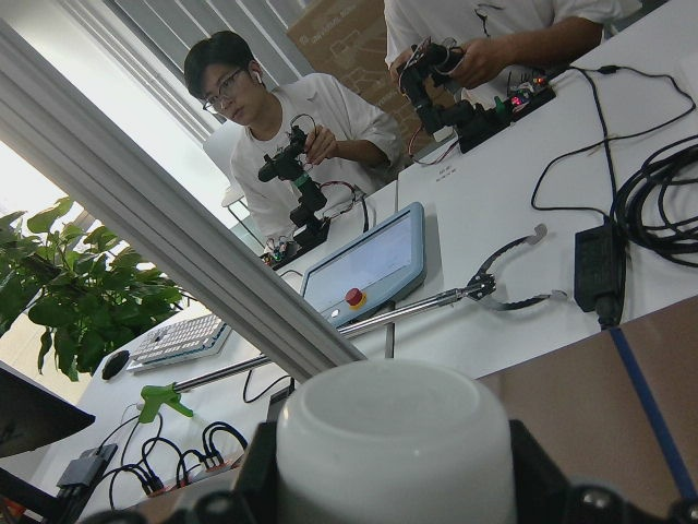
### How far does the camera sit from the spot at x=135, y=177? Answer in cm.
37 cm.

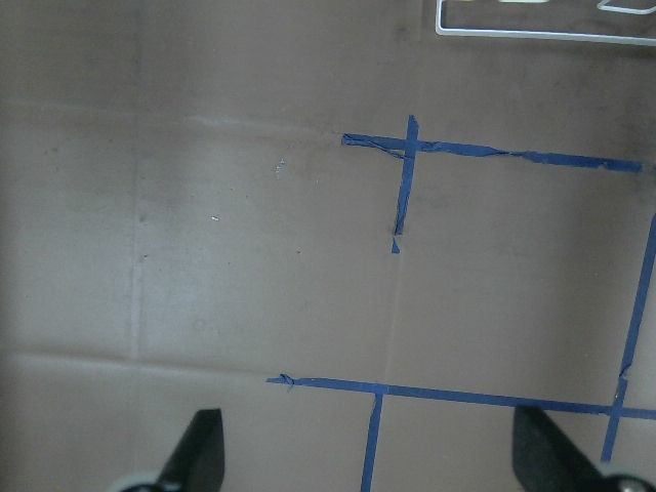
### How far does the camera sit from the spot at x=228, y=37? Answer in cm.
43 cm.

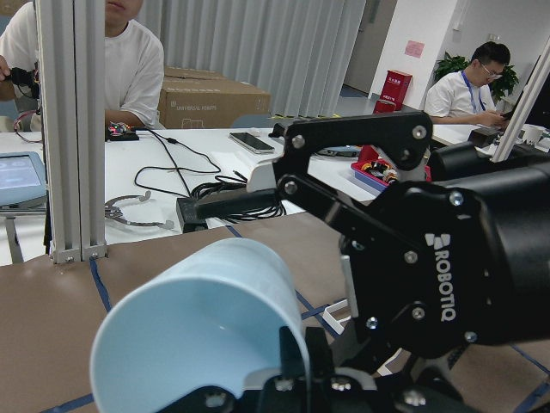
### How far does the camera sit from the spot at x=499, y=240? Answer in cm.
15 cm.

